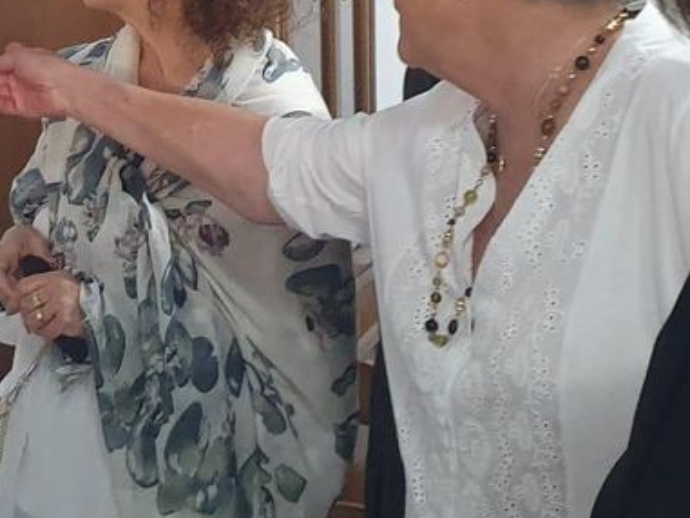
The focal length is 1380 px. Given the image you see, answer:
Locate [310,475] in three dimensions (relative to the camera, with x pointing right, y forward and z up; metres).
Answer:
(-0.04, 1.51, -0.23)

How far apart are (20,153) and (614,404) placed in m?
1.00

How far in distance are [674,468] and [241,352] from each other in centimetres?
73

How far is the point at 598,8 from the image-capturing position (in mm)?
1177

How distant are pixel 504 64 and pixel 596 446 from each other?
32 centimetres

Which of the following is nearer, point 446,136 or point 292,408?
point 446,136

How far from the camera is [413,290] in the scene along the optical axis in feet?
4.01

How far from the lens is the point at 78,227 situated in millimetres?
1504

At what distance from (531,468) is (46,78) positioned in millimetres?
656

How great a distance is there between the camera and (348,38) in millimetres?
3000

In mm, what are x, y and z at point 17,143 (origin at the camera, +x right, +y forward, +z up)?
(-445, 1839, 155)

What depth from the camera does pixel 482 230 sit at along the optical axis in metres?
1.22

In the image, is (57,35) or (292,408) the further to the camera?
(57,35)

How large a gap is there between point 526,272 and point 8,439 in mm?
640

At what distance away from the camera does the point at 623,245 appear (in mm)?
1108

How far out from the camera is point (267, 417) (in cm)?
149

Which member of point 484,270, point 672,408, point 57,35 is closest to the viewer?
point 672,408

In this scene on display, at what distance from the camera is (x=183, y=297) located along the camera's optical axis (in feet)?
4.70

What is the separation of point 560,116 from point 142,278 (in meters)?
0.49

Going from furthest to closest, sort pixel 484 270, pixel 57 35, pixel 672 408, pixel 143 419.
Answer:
pixel 57 35 > pixel 143 419 > pixel 484 270 > pixel 672 408

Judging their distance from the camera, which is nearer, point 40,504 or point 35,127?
point 40,504

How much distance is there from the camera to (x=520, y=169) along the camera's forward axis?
1193 mm

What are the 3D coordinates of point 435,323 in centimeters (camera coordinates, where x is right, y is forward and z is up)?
(7, 119, -5)
